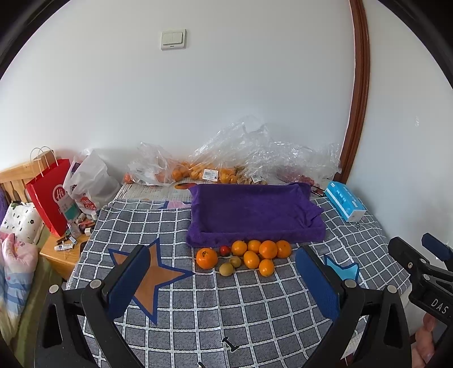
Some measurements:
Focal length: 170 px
When you look at this photo, can you tell me which of the two, the bigger persimmon-like fruit @ (x=207, y=258) or the blue tissue pack, is positioned farther away from the camera that took it? Answer: The blue tissue pack.
how wide is the bigger persimmon-like fruit @ (x=207, y=258), more than 2 centimeters? Answer: Yes.
The small red fruit @ (x=225, y=250) is how far from the purple towel-lined tray @ (x=252, y=212)? Answer: Approx. 16 centimeters.
Which is further into the scene, the small red fruit @ (x=225, y=250) or the purple towel-lined tray? Answer: The purple towel-lined tray.
Work out how far the blue tissue pack @ (x=344, y=201) is from the bigger persimmon-like fruit @ (x=207, y=258). Answer: Approx. 46 centimeters.
